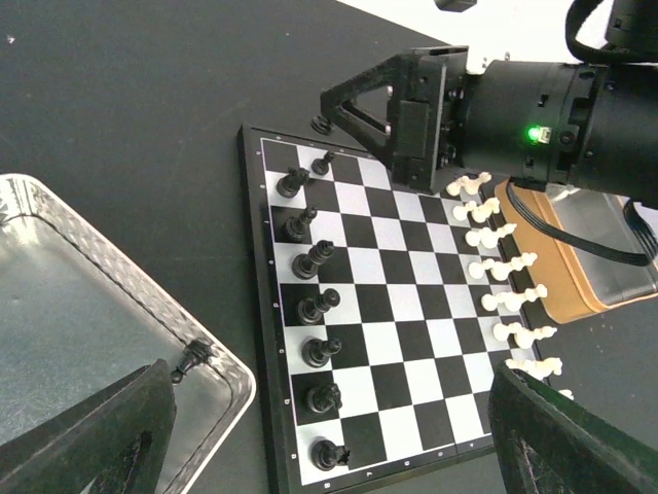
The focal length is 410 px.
(1) Is the board located at (418, 357) inside 53 cm of the manipulator's finger tips? (Y/N)
Solution: Y
